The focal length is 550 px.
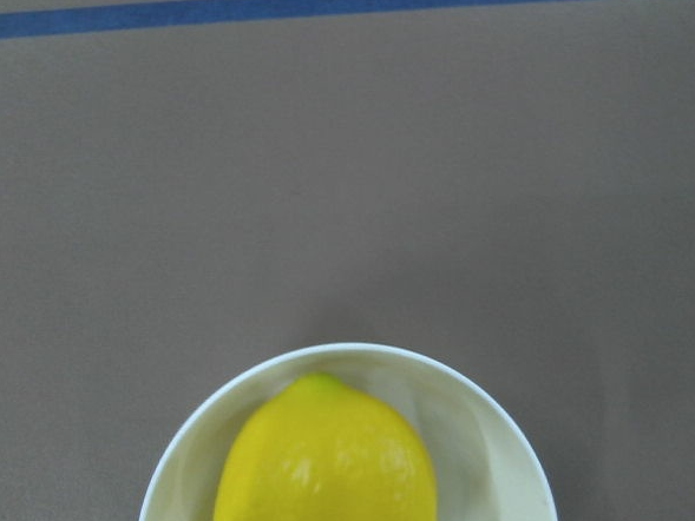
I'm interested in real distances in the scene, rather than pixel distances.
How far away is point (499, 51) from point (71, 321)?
18.9 centimetres

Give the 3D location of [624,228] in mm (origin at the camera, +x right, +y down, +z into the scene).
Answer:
(104, -12, 205)

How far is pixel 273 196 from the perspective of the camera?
8.10 inches

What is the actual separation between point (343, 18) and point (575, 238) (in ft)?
0.395

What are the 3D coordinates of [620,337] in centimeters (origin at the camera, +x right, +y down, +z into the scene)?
(10.2, 2.9, 20.2)

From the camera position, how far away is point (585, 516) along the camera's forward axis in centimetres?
19.8

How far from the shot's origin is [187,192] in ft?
0.676

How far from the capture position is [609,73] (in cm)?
20.9

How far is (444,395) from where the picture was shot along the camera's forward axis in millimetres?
180

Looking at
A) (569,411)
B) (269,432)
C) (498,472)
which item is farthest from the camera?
(569,411)

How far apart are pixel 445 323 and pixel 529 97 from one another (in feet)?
0.300

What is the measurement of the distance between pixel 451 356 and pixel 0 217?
175mm

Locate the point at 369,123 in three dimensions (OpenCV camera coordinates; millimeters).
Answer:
(8, -52, 208)

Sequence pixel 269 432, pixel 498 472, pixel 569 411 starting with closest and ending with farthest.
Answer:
1. pixel 269 432
2. pixel 498 472
3. pixel 569 411

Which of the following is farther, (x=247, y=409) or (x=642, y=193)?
(x=642, y=193)

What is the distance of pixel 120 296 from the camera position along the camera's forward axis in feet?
0.668

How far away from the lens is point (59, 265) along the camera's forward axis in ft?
0.671

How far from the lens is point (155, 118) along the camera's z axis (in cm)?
20.8

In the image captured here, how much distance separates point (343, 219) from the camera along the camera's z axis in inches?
8.08

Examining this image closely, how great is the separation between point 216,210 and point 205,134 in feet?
0.094

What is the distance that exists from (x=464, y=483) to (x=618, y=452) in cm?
6.3

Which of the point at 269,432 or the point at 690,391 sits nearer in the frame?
the point at 269,432
